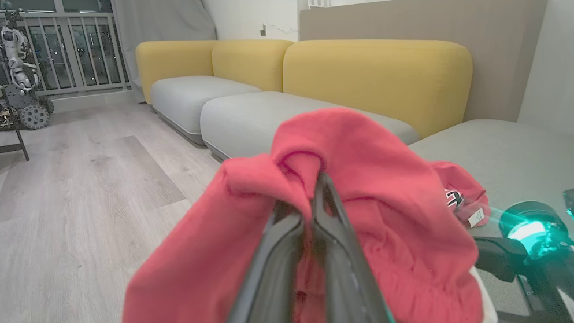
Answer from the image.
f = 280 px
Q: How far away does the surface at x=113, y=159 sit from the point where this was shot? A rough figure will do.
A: About 1.83m
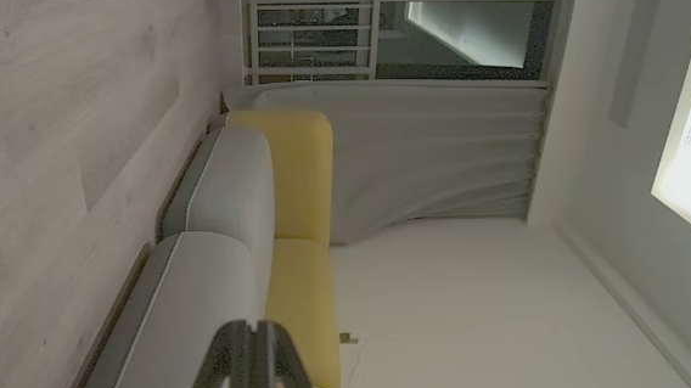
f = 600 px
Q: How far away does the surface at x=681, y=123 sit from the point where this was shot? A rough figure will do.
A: About 3.39m
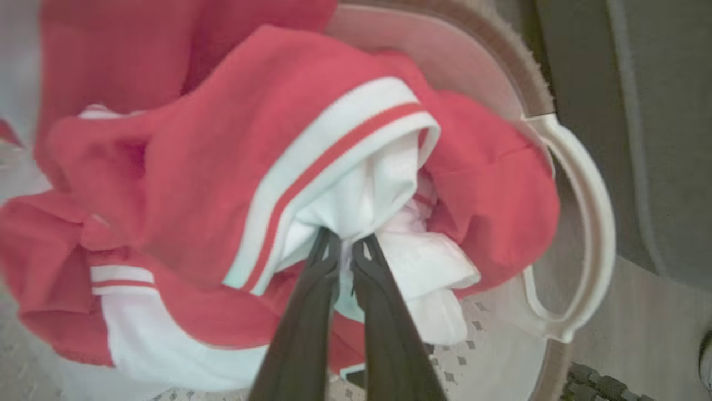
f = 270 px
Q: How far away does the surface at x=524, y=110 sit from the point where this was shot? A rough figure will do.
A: About 0.13m
